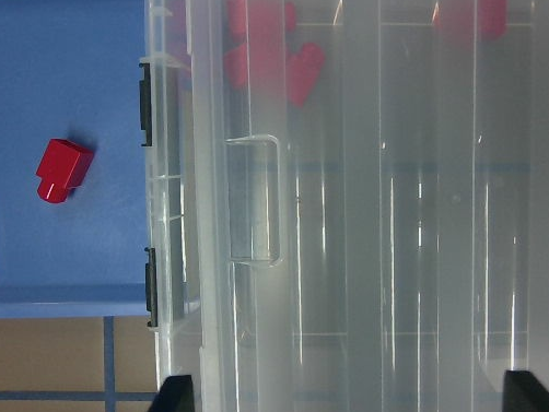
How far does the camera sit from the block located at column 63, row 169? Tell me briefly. Estimated at 0.463 m.
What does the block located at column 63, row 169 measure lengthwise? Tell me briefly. 0.060 m.
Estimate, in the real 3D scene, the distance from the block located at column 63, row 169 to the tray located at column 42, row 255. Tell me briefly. Looks like 0.095 m.
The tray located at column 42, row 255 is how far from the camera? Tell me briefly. Close to 0.496 m.
